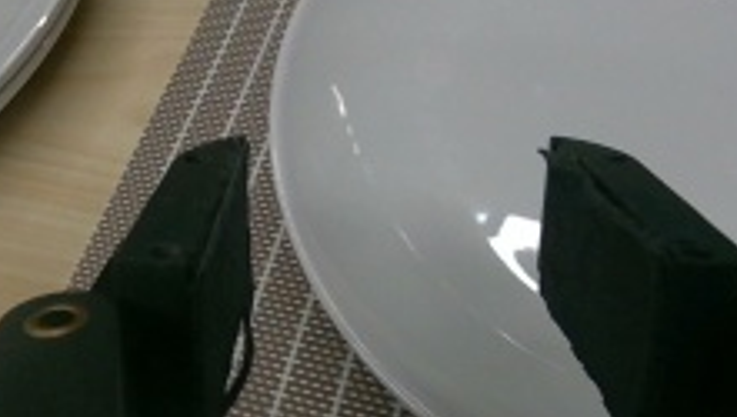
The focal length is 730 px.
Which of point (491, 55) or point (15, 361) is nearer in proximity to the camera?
point (15, 361)

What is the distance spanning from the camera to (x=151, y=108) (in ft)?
0.68

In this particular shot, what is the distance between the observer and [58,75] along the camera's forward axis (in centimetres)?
22.0

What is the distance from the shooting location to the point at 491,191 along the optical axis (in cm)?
17.4

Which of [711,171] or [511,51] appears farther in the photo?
[511,51]

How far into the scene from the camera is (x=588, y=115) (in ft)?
0.59

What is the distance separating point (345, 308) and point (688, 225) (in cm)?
8.2

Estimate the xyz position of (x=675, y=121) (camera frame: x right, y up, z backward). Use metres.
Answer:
(0.073, 0.021, -0.175)

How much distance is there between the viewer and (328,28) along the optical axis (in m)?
0.19

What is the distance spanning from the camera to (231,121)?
199 mm

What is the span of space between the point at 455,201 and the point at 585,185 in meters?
0.09

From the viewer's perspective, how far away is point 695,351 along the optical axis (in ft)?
0.23

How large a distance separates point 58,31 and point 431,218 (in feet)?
0.41

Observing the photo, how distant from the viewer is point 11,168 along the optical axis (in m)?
0.20

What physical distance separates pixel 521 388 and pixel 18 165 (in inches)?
5.99

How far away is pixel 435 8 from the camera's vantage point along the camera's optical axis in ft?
0.67

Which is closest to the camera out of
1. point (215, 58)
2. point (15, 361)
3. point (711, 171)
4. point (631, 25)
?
point (15, 361)

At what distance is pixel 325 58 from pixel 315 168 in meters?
0.04

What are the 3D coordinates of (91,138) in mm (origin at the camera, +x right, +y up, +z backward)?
(-80, 20, -206)

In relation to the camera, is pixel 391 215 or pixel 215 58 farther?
pixel 215 58

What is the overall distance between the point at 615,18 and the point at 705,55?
25 mm

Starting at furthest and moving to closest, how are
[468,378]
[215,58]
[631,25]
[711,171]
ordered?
1. [215,58]
2. [631,25]
3. [711,171]
4. [468,378]

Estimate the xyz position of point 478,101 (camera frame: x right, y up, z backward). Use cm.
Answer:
(2.8, 2.8, -18.8)
